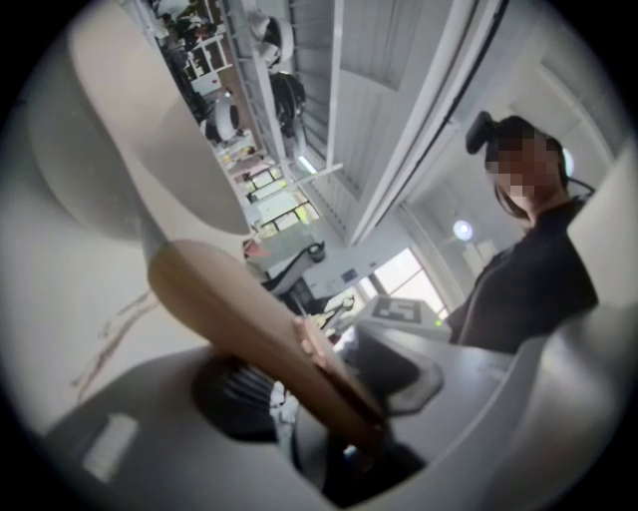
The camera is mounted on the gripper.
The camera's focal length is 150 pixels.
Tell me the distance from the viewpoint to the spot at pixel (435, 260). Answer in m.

4.188 m

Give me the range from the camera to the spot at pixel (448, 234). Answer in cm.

413.8 cm

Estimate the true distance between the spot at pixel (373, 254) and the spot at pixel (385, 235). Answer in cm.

78.9 cm

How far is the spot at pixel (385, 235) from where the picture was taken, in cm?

453.0 cm

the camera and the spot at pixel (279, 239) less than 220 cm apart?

no

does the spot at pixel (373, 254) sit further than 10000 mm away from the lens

no

